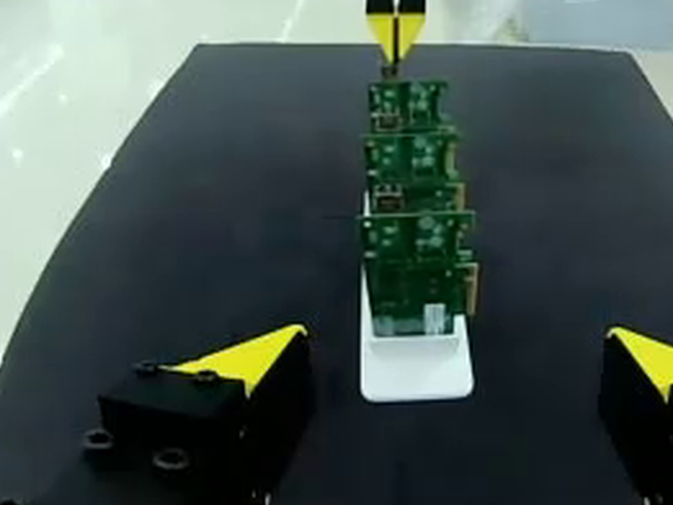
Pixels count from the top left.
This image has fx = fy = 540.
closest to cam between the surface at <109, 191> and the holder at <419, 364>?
The holder at <419, 364>
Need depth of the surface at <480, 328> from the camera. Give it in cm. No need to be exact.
About 42cm
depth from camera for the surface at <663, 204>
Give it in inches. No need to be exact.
About 19in
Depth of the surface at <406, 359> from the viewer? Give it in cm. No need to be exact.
About 40cm
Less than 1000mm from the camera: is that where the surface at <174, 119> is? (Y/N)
Y
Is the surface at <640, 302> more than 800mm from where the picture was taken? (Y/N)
N
